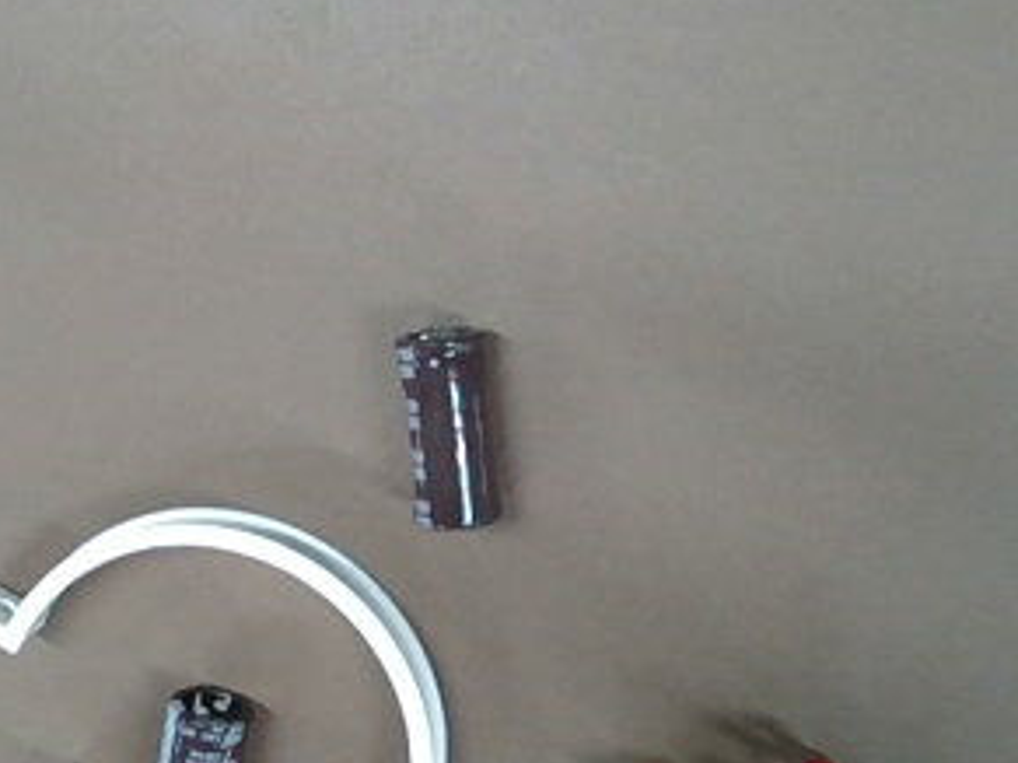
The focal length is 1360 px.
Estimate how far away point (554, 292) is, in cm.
43.8
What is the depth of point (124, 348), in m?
0.478
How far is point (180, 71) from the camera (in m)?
0.457
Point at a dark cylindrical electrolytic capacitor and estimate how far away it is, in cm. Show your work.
Location: (442, 362)
Endpoints: (443, 326), (452, 526)
Apparent span = √((452 − 443)² + (526 − 326)²) = 200 px
Physical span ≈ 6.3 cm
Depth = focal length × physical span / apparent span = 1360 × 6.3 / 200 = 42.8 cm
